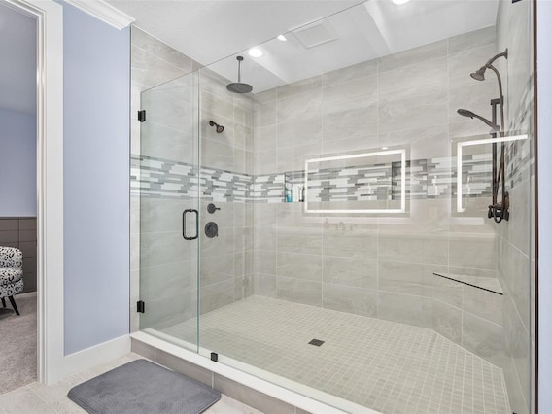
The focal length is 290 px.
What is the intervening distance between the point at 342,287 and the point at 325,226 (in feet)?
1.48

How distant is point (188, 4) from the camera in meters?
2.09

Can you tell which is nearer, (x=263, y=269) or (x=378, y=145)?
(x=378, y=145)

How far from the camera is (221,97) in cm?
226

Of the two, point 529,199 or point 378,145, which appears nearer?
point 529,199

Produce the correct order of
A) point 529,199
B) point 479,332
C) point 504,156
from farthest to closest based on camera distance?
point 479,332
point 504,156
point 529,199

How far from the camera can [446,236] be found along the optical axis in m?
1.63

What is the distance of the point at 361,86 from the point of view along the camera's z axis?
1938mm

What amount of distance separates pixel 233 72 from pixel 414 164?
4.87 ft

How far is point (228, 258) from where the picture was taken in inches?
90.6

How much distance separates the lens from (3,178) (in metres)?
4.32

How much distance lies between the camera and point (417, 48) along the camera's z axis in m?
1.66

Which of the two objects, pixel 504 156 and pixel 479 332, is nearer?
pixel 504 156

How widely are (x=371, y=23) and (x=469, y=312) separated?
181 cm

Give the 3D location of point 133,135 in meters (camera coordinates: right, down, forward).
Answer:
(-1.11, -0.56, 2.33)

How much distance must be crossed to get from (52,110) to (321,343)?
2240 mm

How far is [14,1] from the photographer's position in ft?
5.67

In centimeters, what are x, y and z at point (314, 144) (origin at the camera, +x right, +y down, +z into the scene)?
(29, -47, 215)

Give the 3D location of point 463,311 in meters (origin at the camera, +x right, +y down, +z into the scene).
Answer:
(1.09, 0.61, 1.63)

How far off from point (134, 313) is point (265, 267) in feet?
3.53

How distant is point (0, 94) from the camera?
385 cm

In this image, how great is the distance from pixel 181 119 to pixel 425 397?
7.94 ft

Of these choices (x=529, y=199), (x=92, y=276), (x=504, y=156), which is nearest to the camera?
(x=529, y=199)
